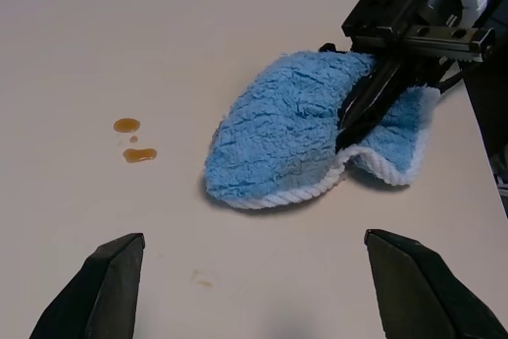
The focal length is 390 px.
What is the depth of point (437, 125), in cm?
32.4
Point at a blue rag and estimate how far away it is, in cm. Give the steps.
Position in the image: (272, 156)
Opposite edges: (309, 52), (330, 187)
Apparent span = sqrt((330 - 309)^2 + (187 - 52)^2) = 137 px
Physical span ≈ 9.0 cm
Distance from the camera = focal length * physical span / apparent span = 390 * 9.0 / 137 = 25.6 cm
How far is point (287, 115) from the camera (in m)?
0.243
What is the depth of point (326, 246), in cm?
23.5
